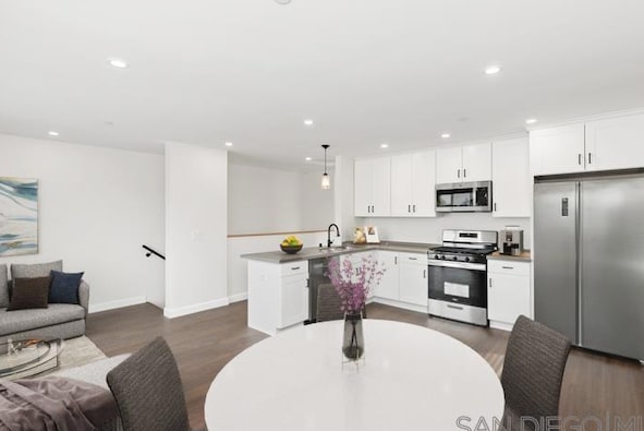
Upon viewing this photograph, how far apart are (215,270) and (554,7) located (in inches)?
194

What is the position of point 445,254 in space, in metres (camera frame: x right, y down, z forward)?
(1.68, 0.53, 4.45)

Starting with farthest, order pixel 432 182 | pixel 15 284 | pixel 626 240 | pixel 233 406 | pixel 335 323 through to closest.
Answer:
pixel 432 182 → pixel 15 284 → pixel 626 240 → pixel 335 323 → pixel 233 406

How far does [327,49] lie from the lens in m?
2.05

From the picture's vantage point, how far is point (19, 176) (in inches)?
175

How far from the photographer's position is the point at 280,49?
2058mm

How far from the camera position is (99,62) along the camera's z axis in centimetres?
227

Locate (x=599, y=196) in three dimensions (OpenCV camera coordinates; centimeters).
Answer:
(280, -19, 327)

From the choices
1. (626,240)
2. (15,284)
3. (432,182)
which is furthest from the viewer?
(432,182)

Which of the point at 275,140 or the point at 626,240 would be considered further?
the point at 275,140

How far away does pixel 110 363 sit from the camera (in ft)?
7.92

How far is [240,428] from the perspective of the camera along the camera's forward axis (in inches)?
42.3

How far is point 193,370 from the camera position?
3.12 metres

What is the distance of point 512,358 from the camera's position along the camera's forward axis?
1682 millimetres

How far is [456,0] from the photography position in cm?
157

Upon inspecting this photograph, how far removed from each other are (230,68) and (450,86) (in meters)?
1.70

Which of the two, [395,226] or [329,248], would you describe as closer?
[329,248]

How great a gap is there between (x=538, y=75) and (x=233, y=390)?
2817 millimetres

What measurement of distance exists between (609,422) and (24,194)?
6.50 m

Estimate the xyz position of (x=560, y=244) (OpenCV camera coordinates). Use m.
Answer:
(2.57, 0.32, 3.50)

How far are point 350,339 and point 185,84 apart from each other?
90.1 inches

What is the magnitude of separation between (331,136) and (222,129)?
1370 mm
